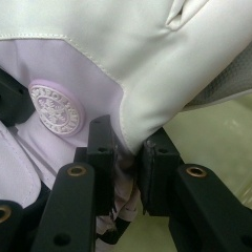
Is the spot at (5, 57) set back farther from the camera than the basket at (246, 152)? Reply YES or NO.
NO

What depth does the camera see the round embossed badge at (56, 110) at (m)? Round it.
approximately 0.09 metres

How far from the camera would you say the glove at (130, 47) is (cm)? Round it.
approximately 8 centimetres

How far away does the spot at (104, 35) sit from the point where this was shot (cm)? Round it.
approximately 8 centimetres

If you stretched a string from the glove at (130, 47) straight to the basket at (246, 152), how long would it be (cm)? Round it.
approximately 18 centimetres

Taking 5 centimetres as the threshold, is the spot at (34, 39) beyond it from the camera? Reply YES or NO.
YES

